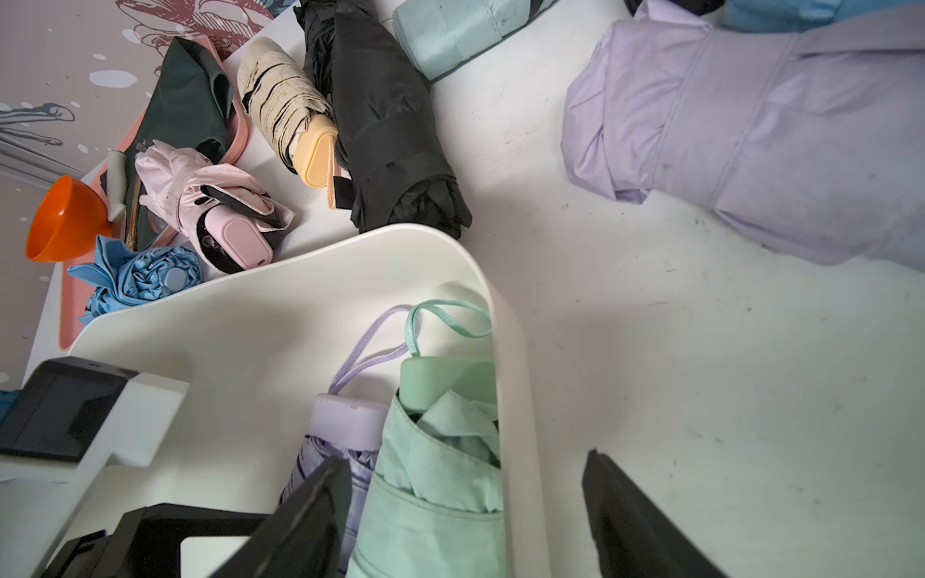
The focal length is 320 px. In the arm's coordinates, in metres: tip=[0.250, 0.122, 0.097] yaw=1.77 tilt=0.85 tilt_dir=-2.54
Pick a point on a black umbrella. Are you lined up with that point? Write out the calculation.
Black umbrella: at (358, 65)
Where the gripper would land if it went straight down: (506, 450)
Error right in the image ≈ -0.091 m
Error up in the image ≈ 0.213 m
Image right, in the arm's axes = (cos(yaw), sin(yaw)) = (cos(1.77), sin(1.77)) = (-0.198, 0.980)
Image up, in the arm's axes = (-sin(yaw), cos(yaw)) = (-0.980, -0.198)
Move = error right · image right + error up · image up = -0.091 · (-0.198, 0.980) + 0.213 · (-0.980, -0.198) = (-0.191, -0.131) m
Goal = tip + move = (0.250, 0.122) + (-0.191, -0.131) = (0.059, -0.009) m
Distance to move = √((-0.191)² + (-0.131)²) = 0.232 m
Lined up (within 0.02 m)? 0.232 ≥ 0.02, so no
